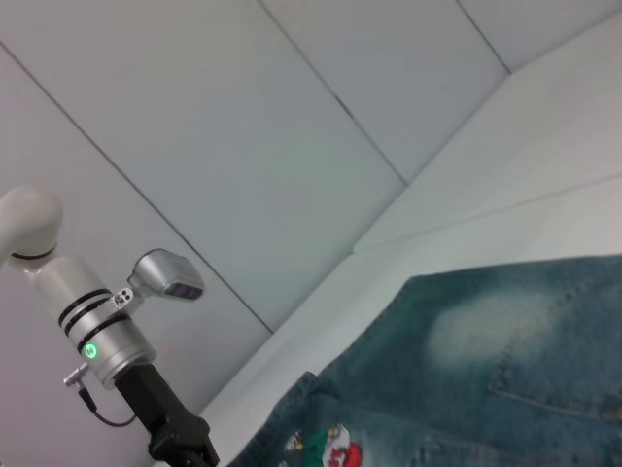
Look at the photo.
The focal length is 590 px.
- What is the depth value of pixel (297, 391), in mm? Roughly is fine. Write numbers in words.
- six hundred thirty-six millimetres
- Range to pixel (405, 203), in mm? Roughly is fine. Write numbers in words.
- one thousand fifty-five millimetres
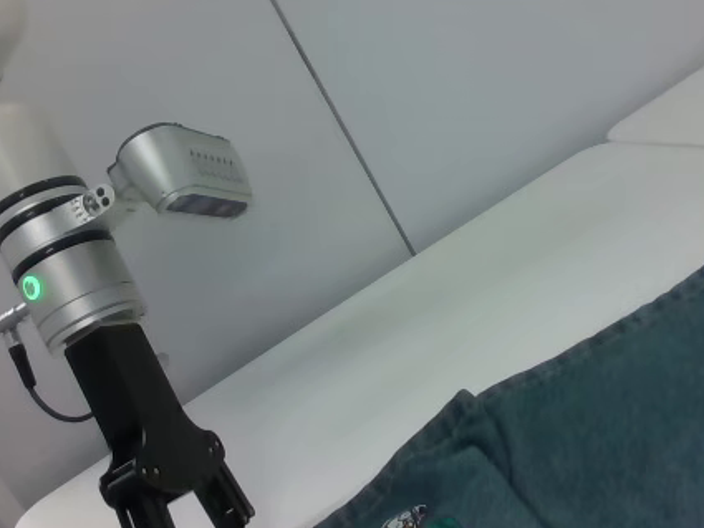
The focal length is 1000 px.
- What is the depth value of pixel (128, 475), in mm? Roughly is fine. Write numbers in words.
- four hundred ninety-two millimetres
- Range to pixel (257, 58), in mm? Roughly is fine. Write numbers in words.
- eight hundred thirty-four millimetres
